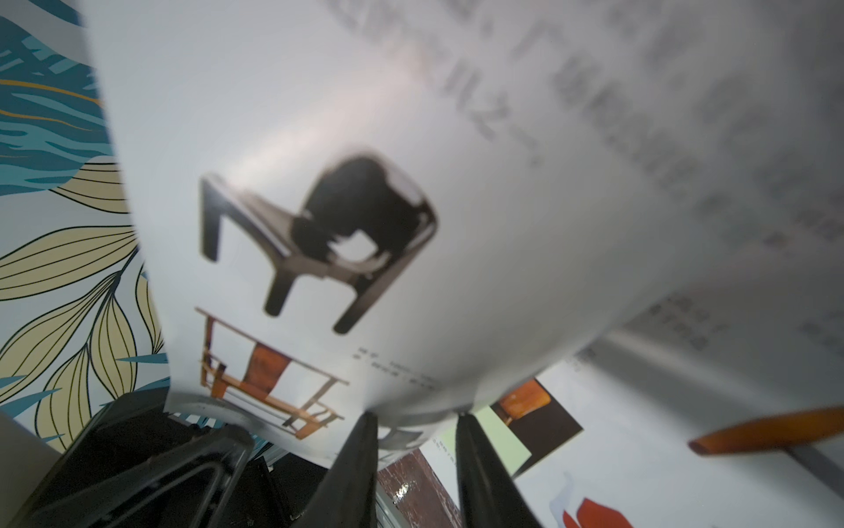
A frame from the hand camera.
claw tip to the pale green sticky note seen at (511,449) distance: 7 centimetres.
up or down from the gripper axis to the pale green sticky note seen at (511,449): Down.
